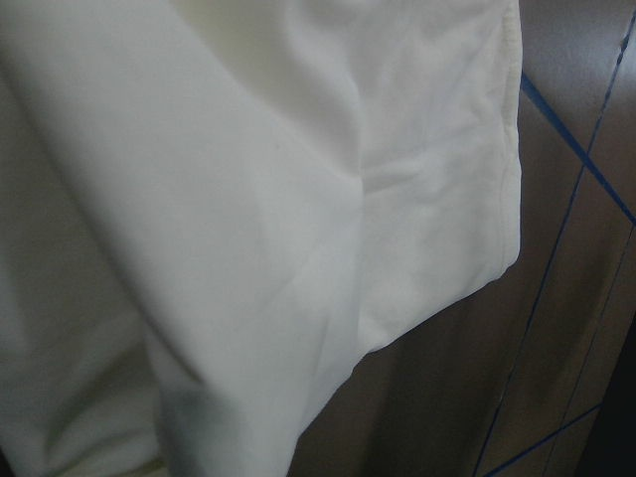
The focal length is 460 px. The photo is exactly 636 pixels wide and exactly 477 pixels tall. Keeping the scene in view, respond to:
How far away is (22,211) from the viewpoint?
0.127 meters

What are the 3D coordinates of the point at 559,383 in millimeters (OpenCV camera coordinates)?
(384, 226, 733)

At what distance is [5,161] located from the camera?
0.399 ft

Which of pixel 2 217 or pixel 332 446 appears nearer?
pixel 2 217

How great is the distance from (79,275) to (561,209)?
0.491m

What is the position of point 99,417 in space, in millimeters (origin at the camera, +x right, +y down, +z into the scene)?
(-74, 60, 156)

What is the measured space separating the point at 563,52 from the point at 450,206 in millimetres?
201

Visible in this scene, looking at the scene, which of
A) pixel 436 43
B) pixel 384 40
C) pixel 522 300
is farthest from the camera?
pixel 522 300

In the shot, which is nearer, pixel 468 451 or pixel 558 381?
pixel 468 451

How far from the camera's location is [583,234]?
23.32 inches

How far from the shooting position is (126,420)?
163 millimetres

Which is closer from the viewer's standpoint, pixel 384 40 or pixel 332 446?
pixel 384 40

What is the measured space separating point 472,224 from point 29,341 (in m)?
0.269

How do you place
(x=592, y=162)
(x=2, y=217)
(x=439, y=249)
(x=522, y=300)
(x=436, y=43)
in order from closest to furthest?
(x=2, y=217)
(x=436, y=43)
(x=439, y=249)
(x=522, y=300)
(x=592, y=162)

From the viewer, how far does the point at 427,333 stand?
13.55 inches

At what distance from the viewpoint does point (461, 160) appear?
29.2 cm

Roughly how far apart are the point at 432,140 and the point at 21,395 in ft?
0.732

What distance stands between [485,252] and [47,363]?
0.273 metres

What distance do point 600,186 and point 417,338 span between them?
1.338 feet

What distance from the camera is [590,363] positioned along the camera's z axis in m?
0.878

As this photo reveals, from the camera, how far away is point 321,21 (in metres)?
0.177

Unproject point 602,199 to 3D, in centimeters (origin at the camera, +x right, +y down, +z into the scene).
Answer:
(37.6, -5.6, 61.1)

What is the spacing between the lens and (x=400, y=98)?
0.229m
